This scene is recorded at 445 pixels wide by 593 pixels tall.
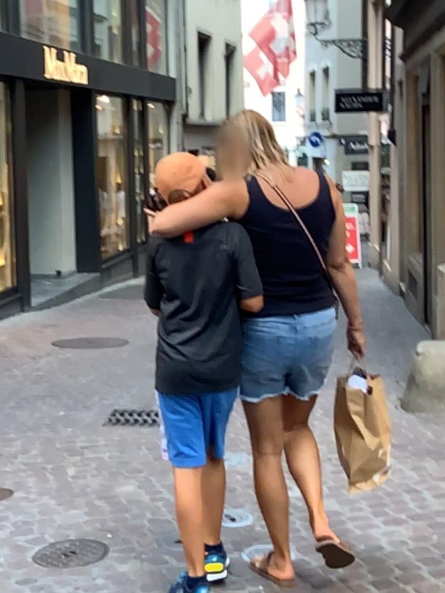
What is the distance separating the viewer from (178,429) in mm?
3386

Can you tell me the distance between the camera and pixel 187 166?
11.0 ft

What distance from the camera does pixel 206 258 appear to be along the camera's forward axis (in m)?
3.29

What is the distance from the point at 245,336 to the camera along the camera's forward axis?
3414mm

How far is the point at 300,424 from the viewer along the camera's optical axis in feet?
11.9

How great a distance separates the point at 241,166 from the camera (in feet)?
11.0

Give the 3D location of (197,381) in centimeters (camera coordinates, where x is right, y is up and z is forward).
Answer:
(-8, -27, 336)

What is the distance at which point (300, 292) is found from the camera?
3.40 meters

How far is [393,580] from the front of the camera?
11.9 feet

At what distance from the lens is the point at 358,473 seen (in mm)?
3746
